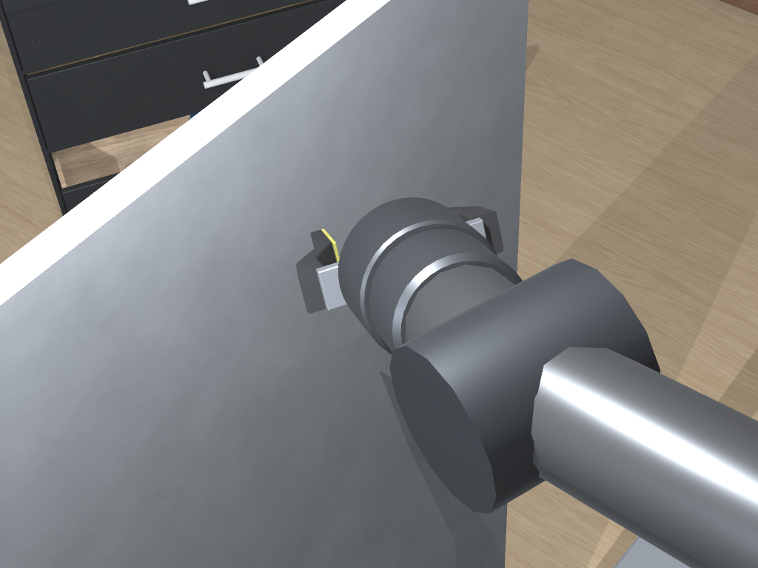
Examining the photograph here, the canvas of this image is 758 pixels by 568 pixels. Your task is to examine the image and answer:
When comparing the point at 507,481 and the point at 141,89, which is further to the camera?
the point at 141,89

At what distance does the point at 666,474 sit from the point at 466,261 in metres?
0.164

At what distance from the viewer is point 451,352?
0.496 m

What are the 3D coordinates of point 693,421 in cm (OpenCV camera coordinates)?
(10.8, 4.7, 45.7)

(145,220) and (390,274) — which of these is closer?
(390,274)

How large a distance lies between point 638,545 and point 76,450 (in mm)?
426

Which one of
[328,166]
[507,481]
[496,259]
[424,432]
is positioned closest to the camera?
[507,481]

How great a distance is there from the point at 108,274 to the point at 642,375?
0.285 meters

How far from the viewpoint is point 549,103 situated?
2659mm

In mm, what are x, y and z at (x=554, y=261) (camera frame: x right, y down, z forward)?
(313, -40, 2373)

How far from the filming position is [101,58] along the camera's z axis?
2.048 metres

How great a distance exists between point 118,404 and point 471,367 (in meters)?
0.279

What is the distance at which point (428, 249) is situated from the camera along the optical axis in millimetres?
597

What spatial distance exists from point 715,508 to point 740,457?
0.063ft

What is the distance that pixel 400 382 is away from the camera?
0.534 meters

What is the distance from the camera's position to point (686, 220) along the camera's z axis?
242.4 centimetres

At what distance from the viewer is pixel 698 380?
7.154ft

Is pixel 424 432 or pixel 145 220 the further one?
pixel 145 220

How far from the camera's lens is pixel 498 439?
19.14 inches

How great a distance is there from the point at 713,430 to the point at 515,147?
0.523 m

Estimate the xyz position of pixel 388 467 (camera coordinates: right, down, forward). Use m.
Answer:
(0.008, 0.143, 1.036)

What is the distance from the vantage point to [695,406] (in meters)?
0.463

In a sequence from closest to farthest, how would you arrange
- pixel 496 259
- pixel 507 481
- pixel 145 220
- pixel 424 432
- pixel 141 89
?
pixel 507 481 < pixel 424 432 < pixel 496 259 < pixel 145 220 < pixel 141 89
